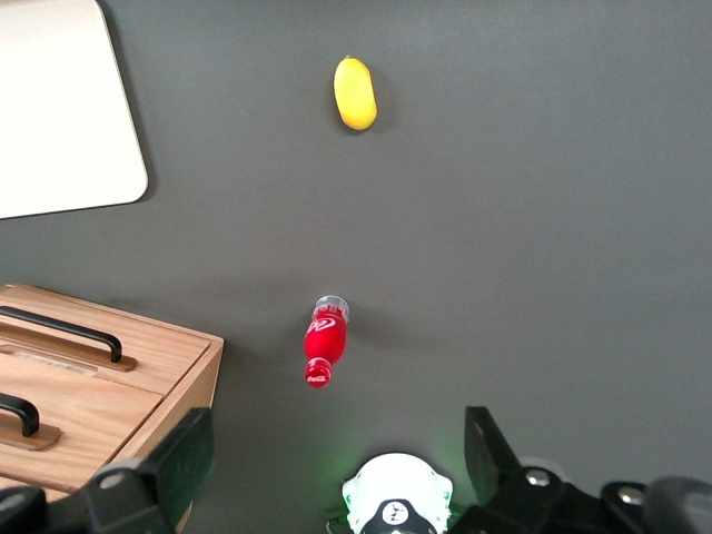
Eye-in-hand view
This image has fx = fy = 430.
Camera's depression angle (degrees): 73 deg
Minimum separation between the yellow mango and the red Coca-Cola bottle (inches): 9.4 in
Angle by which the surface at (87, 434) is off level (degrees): 88 deg
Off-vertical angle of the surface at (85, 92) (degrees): 89 deg
